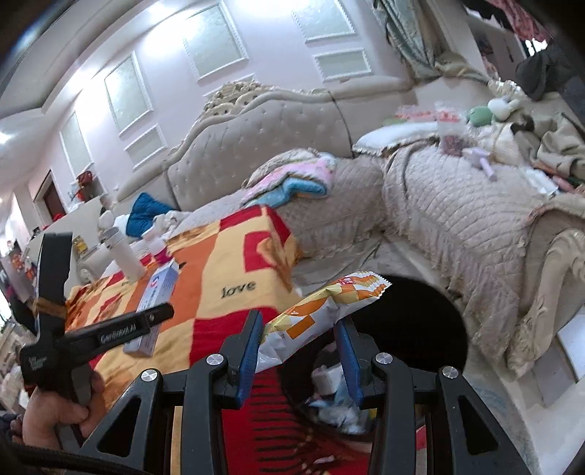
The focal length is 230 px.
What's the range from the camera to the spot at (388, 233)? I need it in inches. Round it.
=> 46 in
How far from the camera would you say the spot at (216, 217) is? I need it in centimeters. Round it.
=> 118 cm
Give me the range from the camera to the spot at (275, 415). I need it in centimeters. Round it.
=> 16 cm
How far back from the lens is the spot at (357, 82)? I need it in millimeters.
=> 1359 mm
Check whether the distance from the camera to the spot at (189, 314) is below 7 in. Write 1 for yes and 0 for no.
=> 0
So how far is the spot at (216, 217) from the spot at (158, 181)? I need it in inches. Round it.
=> 41 in
